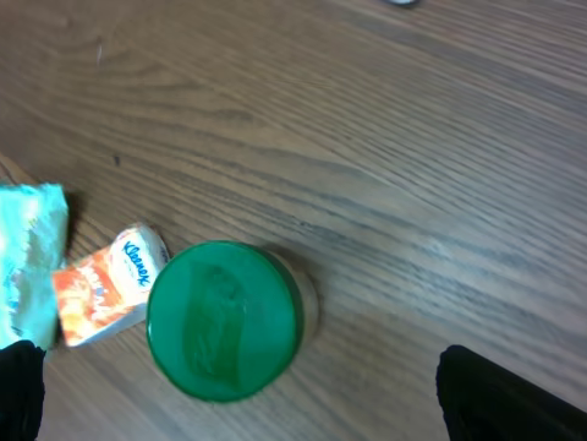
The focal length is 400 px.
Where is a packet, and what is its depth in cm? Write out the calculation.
Location: (104, 283)
Opposite edges: (60, 319), (167, 254)
Size in pixels = sqrt((167 - 60)^2 + (319 - 254)^2) = 125 px
Real size ≈ 7.8 cm
Distance = focal length * real size / size in pixels = 400 * 7.8 / 125 = 25.0 cm
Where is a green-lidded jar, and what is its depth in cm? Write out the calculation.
Location: (232, 308)
Opposite edges: (162, 273), (287, 365)
Size in pixels = sqrt((287 - 162)^2 + (365 - 273)^2) = 155 px
Real size ≈ 6.4 cm
Distance = focal length * real size / size in pixels = 400 * 6.4 / 155 = 16.5 cm
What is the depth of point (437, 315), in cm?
21.5
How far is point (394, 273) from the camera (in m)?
0.224
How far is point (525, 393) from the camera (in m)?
0.069
